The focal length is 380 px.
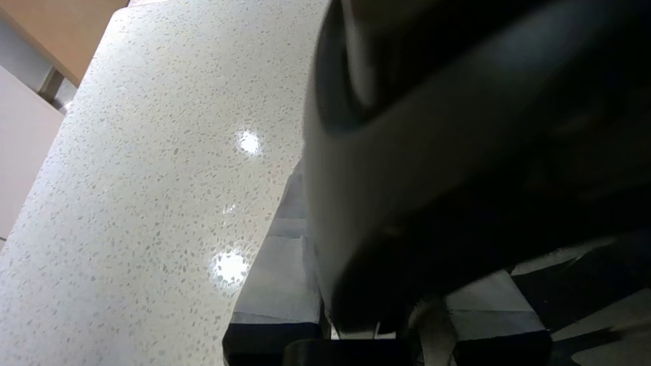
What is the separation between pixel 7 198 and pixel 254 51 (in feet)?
4.70

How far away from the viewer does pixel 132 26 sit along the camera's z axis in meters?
0.45

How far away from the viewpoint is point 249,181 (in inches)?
11.91

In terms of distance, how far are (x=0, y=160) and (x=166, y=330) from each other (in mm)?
1481

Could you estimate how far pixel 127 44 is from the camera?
429mm

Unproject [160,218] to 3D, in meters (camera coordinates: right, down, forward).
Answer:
(-0.134, 0.028, 0.302)

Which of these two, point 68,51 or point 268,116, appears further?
point 68,51

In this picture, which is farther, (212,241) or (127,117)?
(127,117)

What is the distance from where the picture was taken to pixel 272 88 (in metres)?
0.35

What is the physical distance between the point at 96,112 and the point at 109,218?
0.13 metres

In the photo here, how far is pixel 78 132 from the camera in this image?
37.2 cm

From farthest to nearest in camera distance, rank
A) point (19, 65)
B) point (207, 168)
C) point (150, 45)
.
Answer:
point (19, 65) → point (150, 45) → point (207, 168)

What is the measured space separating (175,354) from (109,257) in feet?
0.33

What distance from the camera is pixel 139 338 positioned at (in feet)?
0.84

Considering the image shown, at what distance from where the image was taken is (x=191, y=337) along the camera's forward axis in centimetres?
25.1

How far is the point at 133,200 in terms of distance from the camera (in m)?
0.32

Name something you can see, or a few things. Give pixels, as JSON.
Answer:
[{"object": "dark handle", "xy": [447, 111]}]

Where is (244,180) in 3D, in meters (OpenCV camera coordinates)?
(-0.066, -0.002, 0.304)
